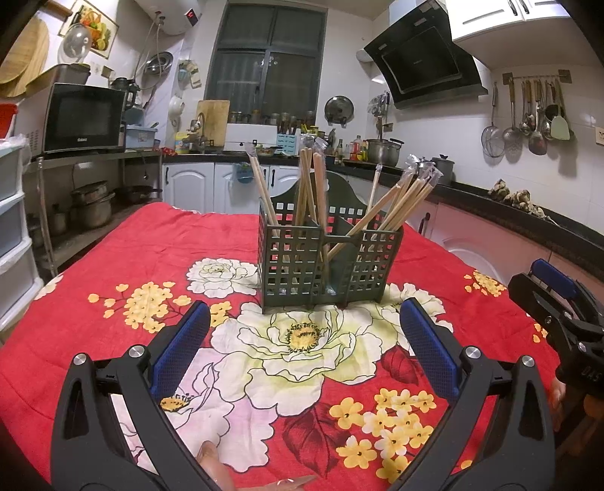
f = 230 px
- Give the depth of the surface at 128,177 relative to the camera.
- 1402 mm
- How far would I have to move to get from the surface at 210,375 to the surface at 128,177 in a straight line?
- 1883 mm
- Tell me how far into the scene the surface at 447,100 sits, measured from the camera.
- 1047 mm
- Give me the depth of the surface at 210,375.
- 162 mm
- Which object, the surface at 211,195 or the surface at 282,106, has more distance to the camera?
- the surface at 282,106
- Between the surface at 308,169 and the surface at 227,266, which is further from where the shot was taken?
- the surface at 227,266
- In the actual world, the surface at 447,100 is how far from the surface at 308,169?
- 1426 mm
